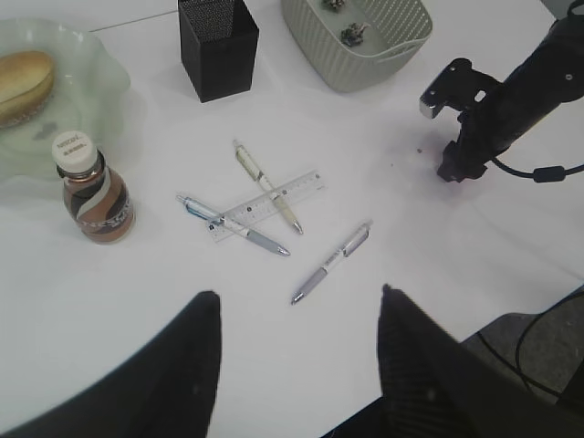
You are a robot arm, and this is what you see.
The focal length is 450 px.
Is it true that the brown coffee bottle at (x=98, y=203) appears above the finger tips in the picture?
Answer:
Yes.
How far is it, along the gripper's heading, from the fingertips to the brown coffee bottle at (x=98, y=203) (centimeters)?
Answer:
Approximately 28.2 cm.
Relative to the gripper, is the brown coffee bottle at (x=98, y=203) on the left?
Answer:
Yes
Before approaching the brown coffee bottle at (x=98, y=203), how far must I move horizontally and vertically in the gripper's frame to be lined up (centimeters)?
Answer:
Left 18.2 cm, then down 7.5 cm.
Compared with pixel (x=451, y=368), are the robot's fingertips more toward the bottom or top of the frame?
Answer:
Top.
